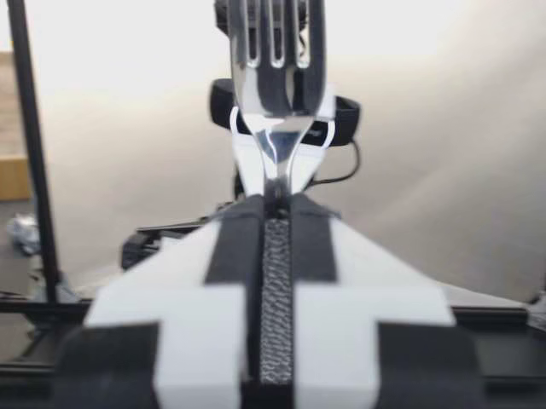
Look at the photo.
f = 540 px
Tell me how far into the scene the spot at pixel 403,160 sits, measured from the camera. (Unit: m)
0.892 meters.

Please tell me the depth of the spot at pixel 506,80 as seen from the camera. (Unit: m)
0.843 meters.

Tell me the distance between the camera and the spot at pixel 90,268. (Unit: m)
0.837 meters.

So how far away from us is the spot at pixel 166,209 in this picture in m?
0.842 meters.

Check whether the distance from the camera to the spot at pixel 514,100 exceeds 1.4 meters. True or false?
False.

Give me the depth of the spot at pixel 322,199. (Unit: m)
0.918 meters.

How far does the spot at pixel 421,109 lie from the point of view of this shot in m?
0.860 meters.

